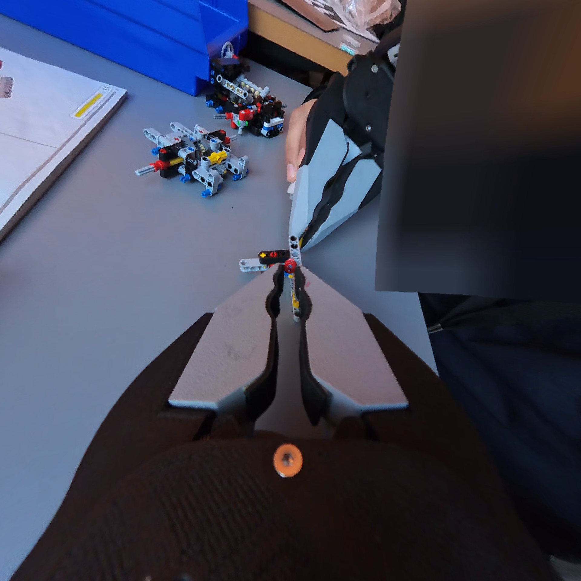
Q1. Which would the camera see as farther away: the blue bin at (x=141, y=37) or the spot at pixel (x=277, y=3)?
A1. the spot at pixel (x=277, y=3)

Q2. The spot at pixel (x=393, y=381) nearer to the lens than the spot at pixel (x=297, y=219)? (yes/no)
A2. yes

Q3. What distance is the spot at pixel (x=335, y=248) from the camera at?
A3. 256 millimeters

